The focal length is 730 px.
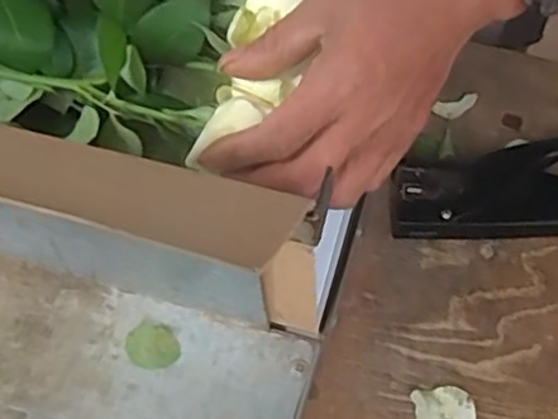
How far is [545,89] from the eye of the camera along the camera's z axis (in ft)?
1.689

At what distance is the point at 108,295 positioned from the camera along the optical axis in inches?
16.66

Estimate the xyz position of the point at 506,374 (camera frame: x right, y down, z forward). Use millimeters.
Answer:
(133, 96, 418)

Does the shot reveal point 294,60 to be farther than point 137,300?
No

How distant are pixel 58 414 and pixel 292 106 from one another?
207mm

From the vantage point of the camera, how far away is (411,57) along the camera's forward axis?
0.343m

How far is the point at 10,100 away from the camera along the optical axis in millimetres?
430

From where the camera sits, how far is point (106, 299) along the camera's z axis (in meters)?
0.422

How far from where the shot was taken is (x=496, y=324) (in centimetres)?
43.3

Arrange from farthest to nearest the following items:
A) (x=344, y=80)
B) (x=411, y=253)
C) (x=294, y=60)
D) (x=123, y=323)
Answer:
(x=411, y=253) > (x=123, y=323) > (x=294, y=60) > (x=344, y=80)

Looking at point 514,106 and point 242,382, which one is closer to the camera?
point 242,382

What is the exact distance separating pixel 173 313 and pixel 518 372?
0.665ft

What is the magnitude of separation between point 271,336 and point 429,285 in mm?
107

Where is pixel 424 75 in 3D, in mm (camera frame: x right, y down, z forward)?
(71, -65, 354)

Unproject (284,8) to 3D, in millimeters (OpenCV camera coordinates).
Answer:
(3, -106, 389)

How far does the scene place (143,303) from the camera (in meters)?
0.420

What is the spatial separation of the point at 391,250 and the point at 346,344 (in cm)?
6.9

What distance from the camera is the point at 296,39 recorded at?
0.362 meters

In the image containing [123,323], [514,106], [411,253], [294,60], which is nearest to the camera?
[294,60]

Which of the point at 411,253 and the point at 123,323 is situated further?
the point at 411,253

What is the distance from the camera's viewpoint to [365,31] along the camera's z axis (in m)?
0.336

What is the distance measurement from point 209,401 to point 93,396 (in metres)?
0.063

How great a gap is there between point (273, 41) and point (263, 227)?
0.151 m
